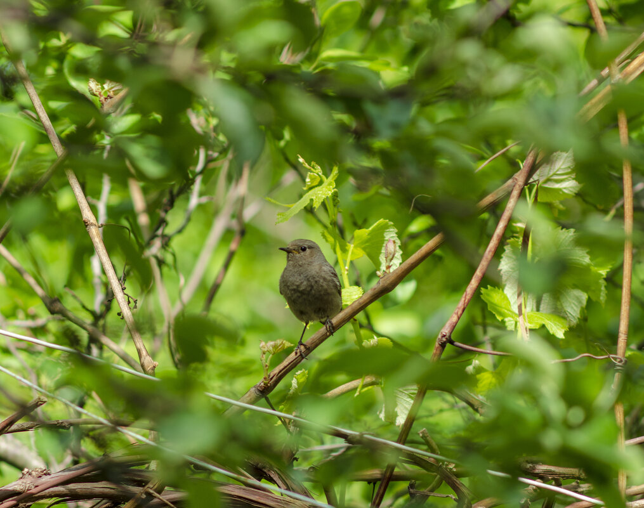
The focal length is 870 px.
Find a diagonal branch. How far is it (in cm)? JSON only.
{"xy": [360, 304], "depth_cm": 88.6}
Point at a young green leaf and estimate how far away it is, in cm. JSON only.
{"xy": [557, 177], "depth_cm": 97.9}
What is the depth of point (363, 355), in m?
0.54
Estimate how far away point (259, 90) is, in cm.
58.8
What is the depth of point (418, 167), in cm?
60.3
